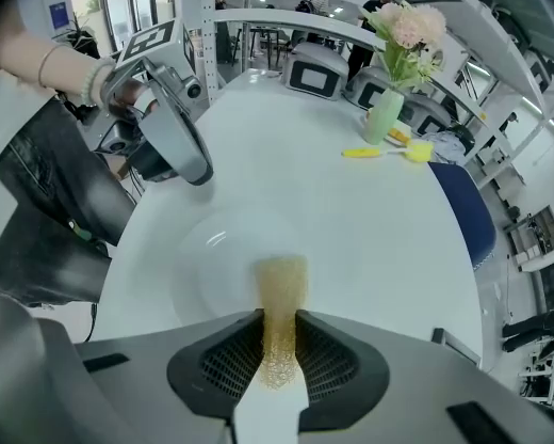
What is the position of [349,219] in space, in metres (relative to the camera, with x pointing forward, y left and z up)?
(0.209, -0.100, 0.004)

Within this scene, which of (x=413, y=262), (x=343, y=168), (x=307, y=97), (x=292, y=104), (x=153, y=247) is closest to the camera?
(x=153, y=247)

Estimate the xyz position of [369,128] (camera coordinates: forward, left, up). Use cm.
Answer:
(31.1, -20.7, 21.5)

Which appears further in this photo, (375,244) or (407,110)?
(407,110)

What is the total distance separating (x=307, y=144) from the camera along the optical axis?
0.286 metres

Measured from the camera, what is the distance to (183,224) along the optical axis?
17.7 cm

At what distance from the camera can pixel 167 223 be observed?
0.175 metres

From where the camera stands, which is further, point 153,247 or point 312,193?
point 312,193

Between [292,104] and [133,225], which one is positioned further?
[292,104]

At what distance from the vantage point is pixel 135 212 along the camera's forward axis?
177 millimetres

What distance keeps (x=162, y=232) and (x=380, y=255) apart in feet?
0.902

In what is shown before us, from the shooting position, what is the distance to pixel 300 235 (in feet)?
0.615

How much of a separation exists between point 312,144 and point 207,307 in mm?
306

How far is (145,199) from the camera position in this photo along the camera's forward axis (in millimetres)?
189

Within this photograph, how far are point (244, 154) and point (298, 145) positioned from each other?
101mm

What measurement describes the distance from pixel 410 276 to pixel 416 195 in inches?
7.15

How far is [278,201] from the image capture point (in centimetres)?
21.0

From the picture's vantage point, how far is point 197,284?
0.475 ft

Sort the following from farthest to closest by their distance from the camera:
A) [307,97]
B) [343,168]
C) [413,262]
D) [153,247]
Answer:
[307,97]
[343,168]
[413,262]
[153,247]

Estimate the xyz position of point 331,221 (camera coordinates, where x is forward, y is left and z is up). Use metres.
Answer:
(0.203, -0.071, 0.001)

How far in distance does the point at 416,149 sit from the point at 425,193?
12.1 cm

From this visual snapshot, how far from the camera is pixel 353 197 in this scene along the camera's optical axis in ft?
0.755

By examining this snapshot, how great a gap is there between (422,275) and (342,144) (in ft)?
0.919
